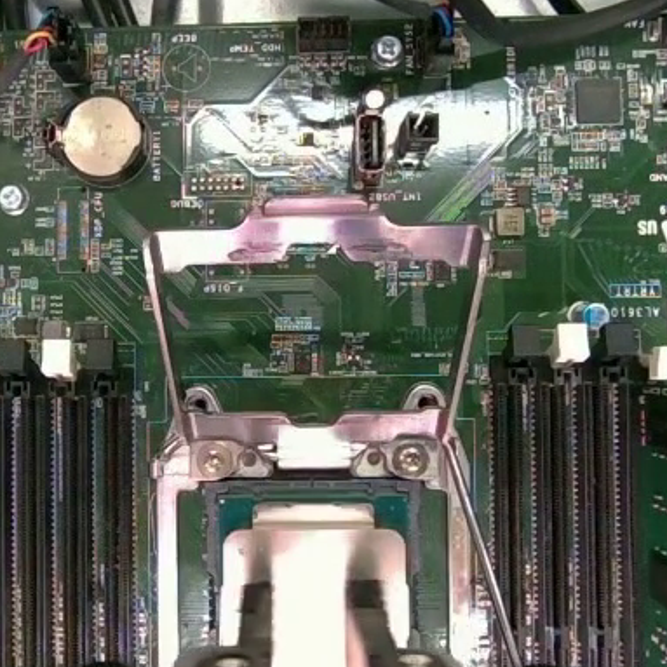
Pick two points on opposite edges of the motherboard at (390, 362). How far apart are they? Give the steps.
Real size: about 14.3 cm
Edge pixels: (390, 21), (390, 612)
Size in the image = 612 - 21 = 591 px
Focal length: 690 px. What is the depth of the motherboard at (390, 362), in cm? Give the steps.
Distance = focal length * real size / size in the image = 690 * 14.3 / 591 = 16.7 cm
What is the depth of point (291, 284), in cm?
17.1
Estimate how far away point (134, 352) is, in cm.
17.2
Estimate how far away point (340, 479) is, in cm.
16.4
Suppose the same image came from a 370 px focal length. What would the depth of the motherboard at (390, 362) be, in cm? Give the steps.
Distance = focal length * real size / size in the image = 370 * 14.3 / 591 = 9.0 cm
